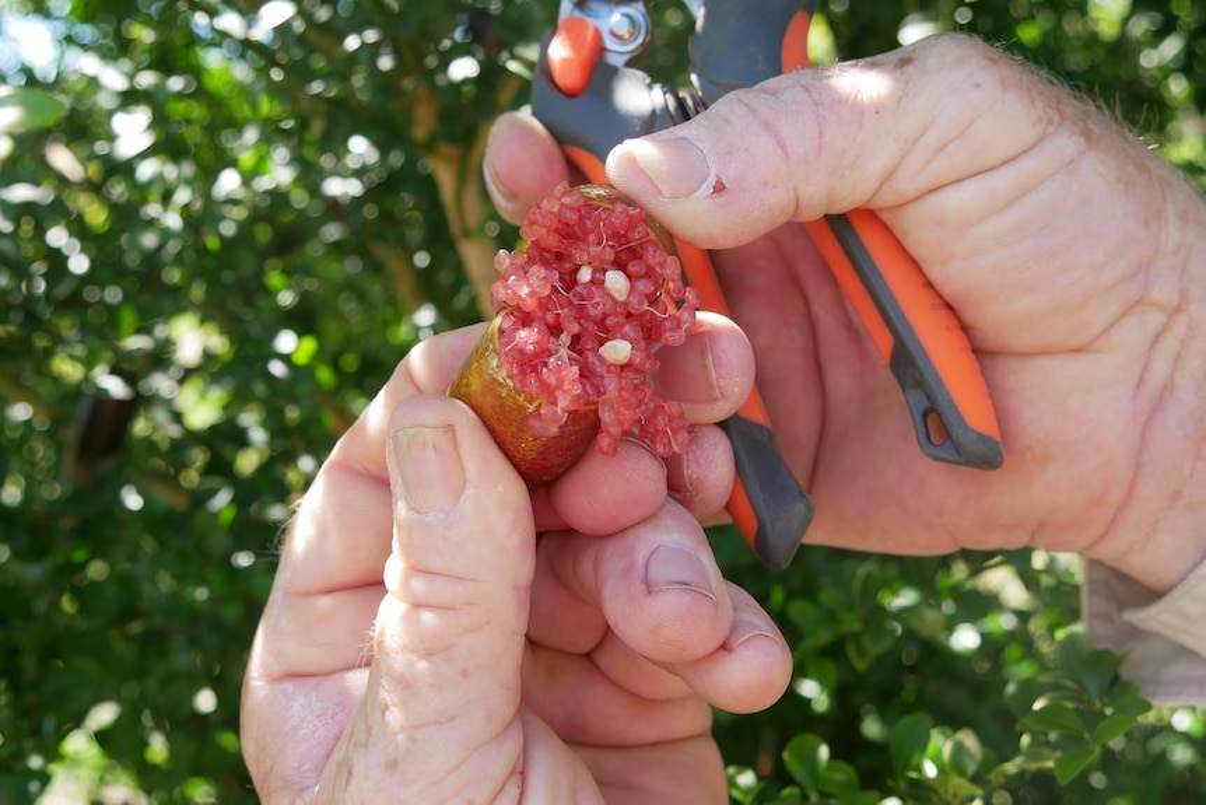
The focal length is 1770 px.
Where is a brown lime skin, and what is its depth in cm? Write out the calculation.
Location: (521, 403)
Opposite edges: (507, 457), (613, 188)
Size in the image = √((613 - 507)² + (457 - 188)²) = 289 px
Real size ≈ 4.7 cm
Depth = focal length × real size / size in the image = 1770 × 4.7 / 289 = 28.8 cm
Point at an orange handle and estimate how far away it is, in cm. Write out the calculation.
Location: (915, 339)
Opposite edges: (842, 216), (991, 468)
Size in the image = √((991 - 842)² + (468 - 216)²) = 293 px
Real size ≈ 5.2 cm
Depth = focal length × real size / size in the image = 1770 × 5.2 / 293 = 31.4 cm
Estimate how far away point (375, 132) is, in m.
0.398
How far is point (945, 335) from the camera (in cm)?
31.6
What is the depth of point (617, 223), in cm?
28.5
